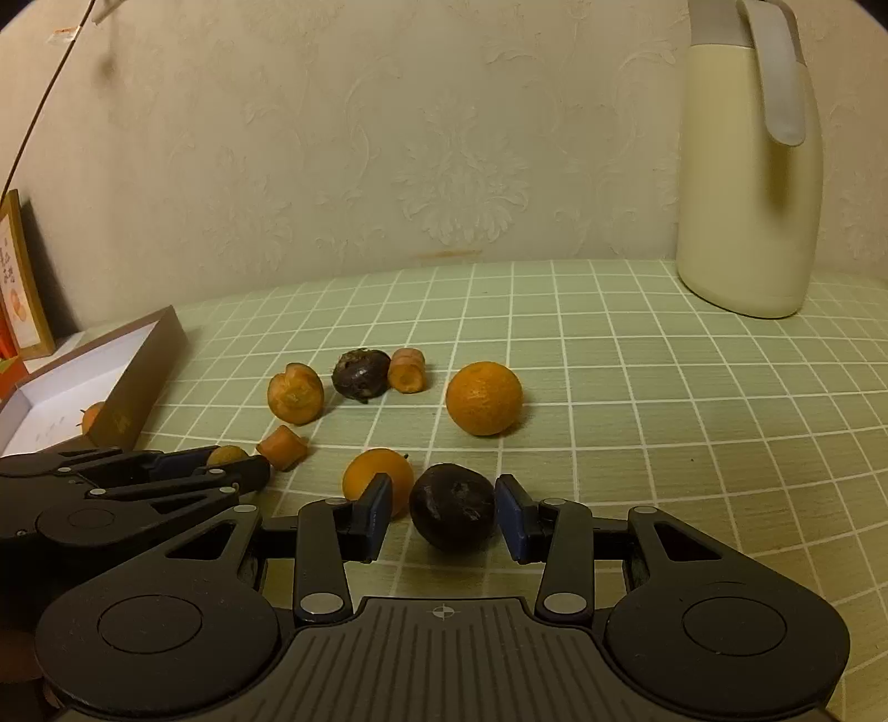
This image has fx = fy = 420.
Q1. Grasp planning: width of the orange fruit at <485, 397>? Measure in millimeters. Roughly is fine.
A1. 39 millimeters

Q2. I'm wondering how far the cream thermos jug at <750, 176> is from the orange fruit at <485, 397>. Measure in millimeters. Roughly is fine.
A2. 243 millimeters

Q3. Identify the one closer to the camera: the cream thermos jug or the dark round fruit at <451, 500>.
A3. The dark round fruit

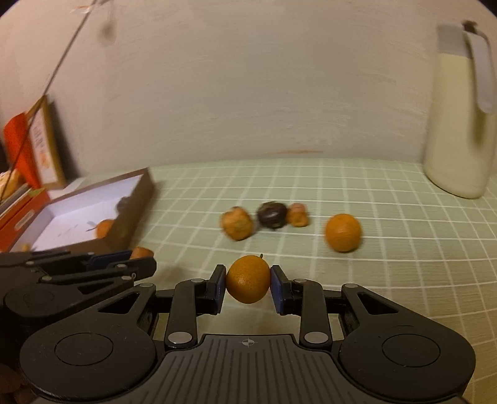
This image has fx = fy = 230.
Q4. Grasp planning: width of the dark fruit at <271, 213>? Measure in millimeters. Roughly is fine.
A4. 34 millimeters

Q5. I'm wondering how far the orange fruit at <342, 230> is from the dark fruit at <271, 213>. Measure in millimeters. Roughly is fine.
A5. 86 millimeters

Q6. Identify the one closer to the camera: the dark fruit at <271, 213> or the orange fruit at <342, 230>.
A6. The orange fruit

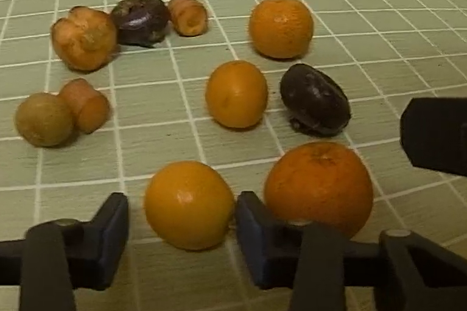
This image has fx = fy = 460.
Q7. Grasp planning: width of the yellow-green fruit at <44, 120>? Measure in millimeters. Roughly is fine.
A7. 26 millimeters

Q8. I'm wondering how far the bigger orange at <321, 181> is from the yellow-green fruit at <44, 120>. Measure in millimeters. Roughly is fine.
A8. 120 millimeters

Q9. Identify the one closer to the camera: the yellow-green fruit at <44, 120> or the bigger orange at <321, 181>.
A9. The bigger orange

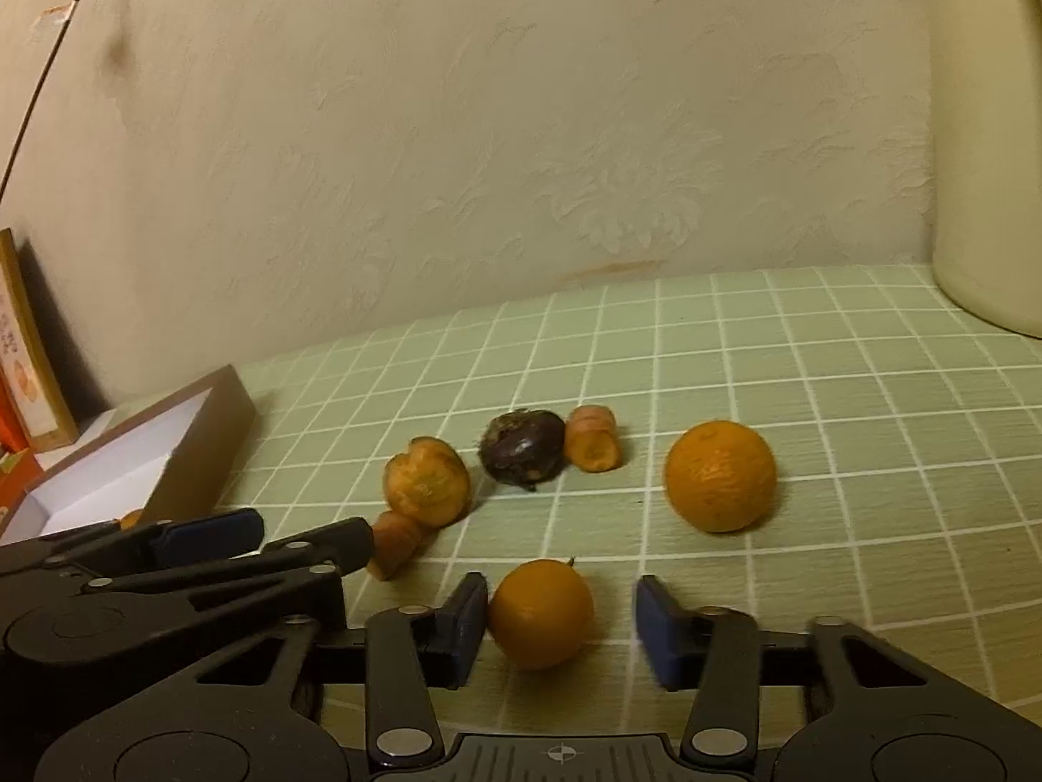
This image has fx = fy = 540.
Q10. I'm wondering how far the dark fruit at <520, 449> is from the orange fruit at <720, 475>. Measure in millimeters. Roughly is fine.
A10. 86 millimeters

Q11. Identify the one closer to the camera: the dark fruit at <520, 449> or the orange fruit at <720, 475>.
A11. The orange fruit

